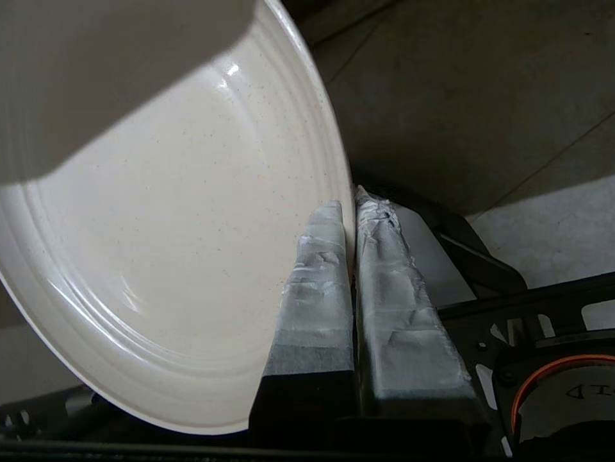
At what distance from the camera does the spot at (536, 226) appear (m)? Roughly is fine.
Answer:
0.64 m
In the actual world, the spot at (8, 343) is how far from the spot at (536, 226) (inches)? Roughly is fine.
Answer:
45 in
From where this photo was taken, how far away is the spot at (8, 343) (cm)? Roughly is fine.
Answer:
95 cm
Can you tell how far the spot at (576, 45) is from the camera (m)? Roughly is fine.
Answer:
0.54 m
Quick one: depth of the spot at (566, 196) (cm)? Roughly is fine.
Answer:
61 cm
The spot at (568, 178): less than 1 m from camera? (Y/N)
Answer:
Y
